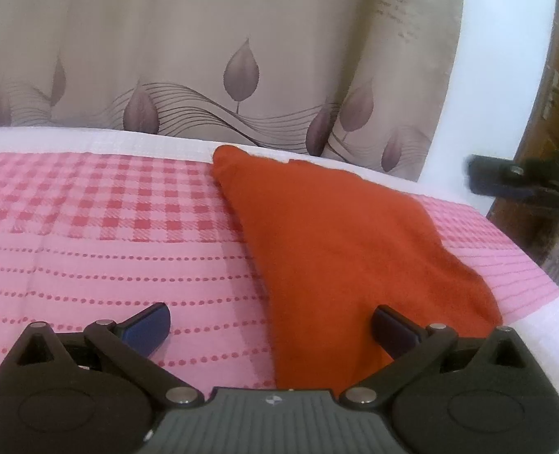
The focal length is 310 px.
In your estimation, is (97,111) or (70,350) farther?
(97,111)

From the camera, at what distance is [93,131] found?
347mm

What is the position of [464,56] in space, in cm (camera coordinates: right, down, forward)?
(37.3, -34.4, 46.2)

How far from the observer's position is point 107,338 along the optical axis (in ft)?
0.26

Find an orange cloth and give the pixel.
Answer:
(341,247)

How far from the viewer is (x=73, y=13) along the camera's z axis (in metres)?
0.25

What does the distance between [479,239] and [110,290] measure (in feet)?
1.60

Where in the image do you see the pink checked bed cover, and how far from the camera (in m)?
(92, 222), 0.202 m

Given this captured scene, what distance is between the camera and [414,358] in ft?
0.24

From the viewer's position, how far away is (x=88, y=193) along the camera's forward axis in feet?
0.76

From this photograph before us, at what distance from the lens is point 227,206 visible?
10.88 inches

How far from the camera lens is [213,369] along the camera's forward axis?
0.14 m

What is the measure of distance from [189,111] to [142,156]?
0.12 m

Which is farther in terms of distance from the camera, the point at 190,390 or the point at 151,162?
the point at 151,162

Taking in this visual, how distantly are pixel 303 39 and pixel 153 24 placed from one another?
8.38 inches

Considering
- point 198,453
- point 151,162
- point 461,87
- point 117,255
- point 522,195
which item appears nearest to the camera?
point 198,453

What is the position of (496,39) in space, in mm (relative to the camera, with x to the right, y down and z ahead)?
(487, -420, 454)

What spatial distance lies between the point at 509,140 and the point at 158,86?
0.84 meters

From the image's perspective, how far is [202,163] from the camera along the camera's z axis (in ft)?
1.14
